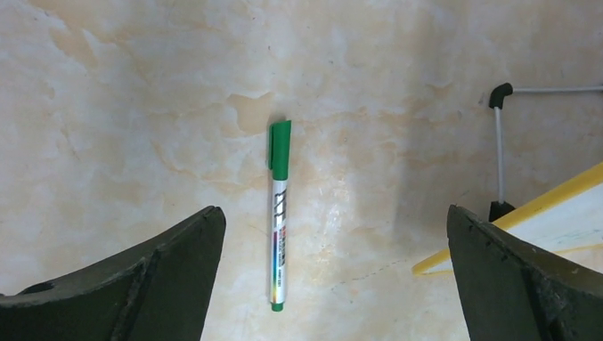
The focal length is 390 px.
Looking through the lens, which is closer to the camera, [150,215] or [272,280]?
[150,215]

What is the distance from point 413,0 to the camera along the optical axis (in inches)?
11.08

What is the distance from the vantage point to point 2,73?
9.10 inches

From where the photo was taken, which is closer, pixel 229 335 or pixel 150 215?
pixel 150 215

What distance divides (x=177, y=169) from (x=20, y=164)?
0.287 feet

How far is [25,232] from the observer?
24.9cm

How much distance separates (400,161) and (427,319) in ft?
0.49

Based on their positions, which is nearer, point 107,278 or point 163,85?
point 107,278

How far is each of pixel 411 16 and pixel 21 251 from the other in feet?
1.00

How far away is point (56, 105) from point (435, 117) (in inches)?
10.31

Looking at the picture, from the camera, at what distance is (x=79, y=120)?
244mm

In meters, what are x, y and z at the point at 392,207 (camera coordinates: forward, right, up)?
(0.308, 0.074, -0.030)

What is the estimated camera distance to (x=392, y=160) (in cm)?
30.0

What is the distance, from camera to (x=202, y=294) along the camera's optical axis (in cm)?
12.9

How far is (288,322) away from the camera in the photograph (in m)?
0.30

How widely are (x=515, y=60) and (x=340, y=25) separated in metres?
0.16

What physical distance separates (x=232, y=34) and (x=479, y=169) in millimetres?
230

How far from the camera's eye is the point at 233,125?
0.27 meters

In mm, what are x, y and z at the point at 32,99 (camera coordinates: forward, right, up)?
(237, -157, 42)

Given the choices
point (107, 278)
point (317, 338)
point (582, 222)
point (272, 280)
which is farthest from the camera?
point (317, 338)

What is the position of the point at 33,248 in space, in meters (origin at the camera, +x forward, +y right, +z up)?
(0.251, -0.165, -0.048)

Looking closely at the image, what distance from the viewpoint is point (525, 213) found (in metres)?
0.17

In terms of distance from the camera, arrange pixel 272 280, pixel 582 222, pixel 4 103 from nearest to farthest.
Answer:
pixel 582 222
pixel 4 103
pixel 272 280
